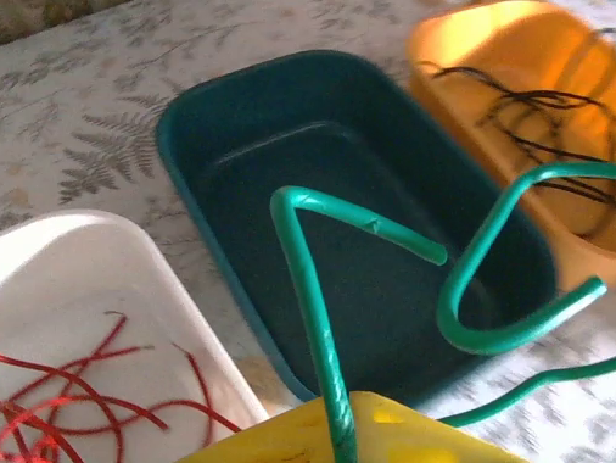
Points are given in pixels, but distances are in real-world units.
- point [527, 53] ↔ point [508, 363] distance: 277 mm
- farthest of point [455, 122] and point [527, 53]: point [527, 53]
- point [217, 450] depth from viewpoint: 71 mm
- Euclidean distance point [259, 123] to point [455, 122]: 142 mm
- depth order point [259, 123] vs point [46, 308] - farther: point [259, 123]
